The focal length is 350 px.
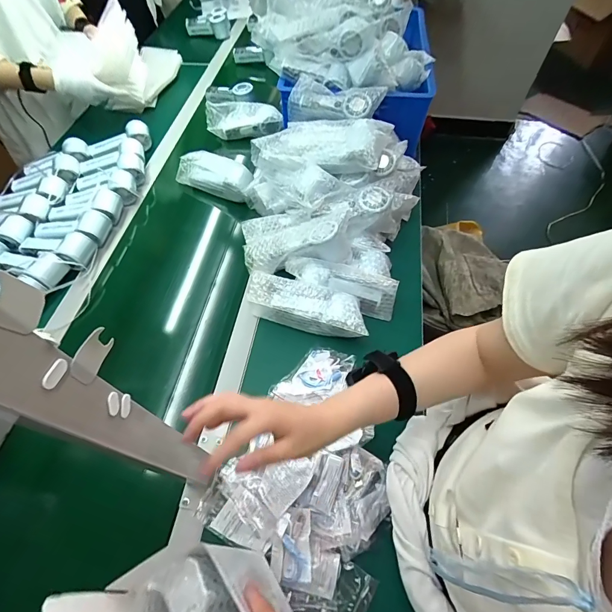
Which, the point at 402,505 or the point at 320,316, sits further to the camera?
the point at 320,316

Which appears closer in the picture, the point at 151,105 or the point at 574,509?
the point at 574,509

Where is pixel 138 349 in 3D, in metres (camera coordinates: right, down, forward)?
(-0.342, 0.088, 0.719)

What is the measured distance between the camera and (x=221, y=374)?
640 millimetres

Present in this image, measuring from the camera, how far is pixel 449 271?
1.036 metres

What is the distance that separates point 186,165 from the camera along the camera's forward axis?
0.825m

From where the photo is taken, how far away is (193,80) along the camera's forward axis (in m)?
1.179

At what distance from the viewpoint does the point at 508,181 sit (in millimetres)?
1949

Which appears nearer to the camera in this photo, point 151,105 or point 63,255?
point 63,255

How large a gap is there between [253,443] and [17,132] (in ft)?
3.604

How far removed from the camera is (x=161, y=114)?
3.448 ft

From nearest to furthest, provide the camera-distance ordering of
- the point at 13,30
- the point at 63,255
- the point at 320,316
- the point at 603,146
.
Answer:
the point at 320,316
the point at 63,255
the point at 13,30
the point at 603,146

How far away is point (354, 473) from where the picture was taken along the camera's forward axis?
0.476 metres

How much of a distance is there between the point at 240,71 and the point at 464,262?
972mm

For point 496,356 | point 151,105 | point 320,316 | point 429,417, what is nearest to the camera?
point 496,356

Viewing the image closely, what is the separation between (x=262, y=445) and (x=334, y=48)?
2.627 feet

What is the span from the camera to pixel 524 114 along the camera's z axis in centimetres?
201.7

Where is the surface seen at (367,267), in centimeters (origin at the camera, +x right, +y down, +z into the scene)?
(10.9, -6.9, 62.8)

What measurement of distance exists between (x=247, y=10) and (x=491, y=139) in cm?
138.3

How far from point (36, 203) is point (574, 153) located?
7.815 feet

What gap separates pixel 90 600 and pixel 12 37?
1101 mm

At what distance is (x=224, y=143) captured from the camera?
0.970 meters

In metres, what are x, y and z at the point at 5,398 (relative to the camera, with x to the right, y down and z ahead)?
(-0.147, 0.045, 0.172)
